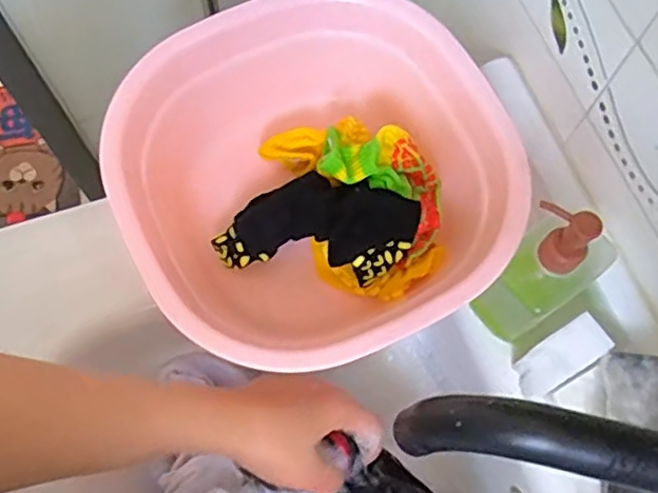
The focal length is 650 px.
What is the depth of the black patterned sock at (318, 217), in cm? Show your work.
Opposite edges: (234, 216), (413, 241)
True size ~ 13.7 cm
Apparent size = sqrt((413 - 234)**2 + (241 - 216)**2) = 181 px
Depth = focal length * true size / apparent size = 650 * 13.7 / 181 = 49.2 cm
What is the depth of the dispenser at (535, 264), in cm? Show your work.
Opposite edges: (591, 211), (502, 340)
True size ~ 10.7 cm
Apparent size = sqrt((591 - 502)**2 + (340 - 211)**2) = 157 px
Depth = focal length * true size / apparent size = 650 * 10.7 / 157 = 44.3 cm
